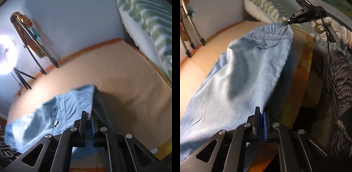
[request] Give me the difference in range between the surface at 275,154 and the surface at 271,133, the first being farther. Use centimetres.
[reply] 4.3
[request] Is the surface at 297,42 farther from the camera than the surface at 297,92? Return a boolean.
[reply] True
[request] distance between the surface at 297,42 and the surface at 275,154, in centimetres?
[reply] 40.8
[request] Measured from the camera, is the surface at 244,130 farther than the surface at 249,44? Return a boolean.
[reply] False
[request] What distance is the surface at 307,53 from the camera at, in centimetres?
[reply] 28.0
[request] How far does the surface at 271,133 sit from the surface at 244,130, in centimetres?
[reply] 2.6
